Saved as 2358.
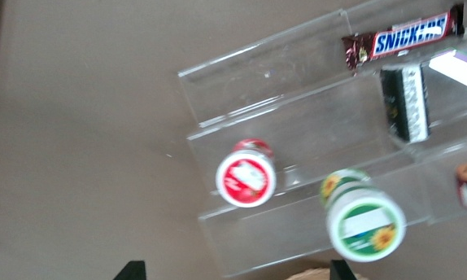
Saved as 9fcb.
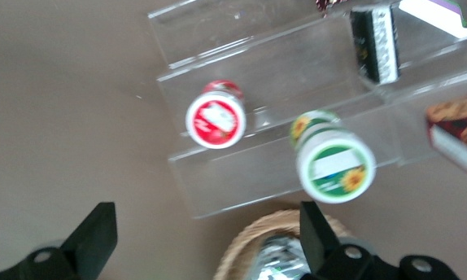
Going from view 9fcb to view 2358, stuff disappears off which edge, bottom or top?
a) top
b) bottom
b

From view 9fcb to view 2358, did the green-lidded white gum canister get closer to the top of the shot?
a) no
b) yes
a

